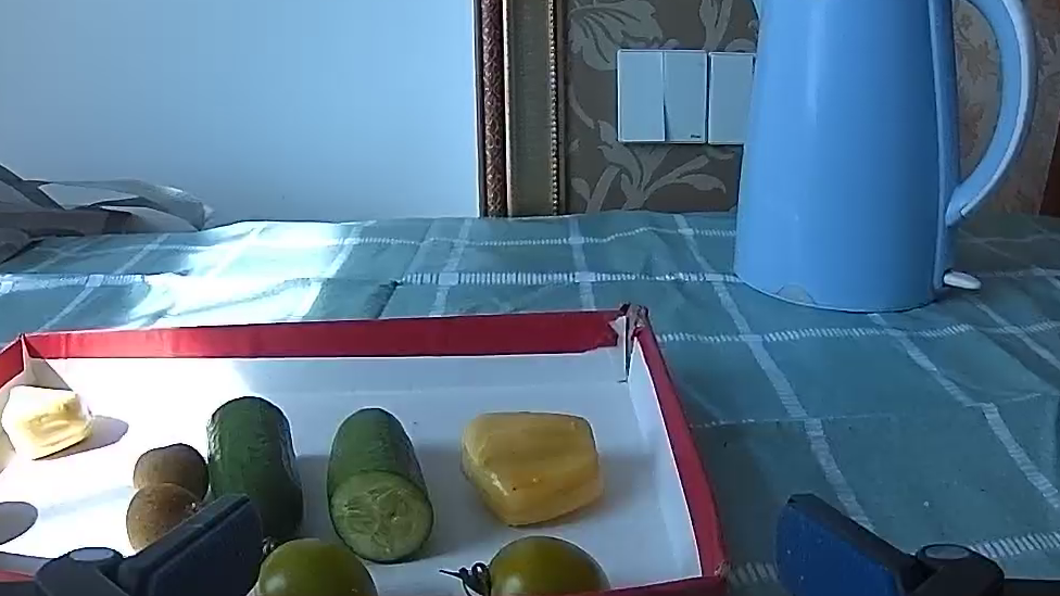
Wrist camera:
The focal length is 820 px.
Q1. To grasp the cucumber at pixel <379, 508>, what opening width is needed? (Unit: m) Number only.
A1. 0.032

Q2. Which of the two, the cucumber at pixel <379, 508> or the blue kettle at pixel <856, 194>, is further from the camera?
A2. blue kettle

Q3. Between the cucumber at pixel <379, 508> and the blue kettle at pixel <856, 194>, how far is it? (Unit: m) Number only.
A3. 0.351

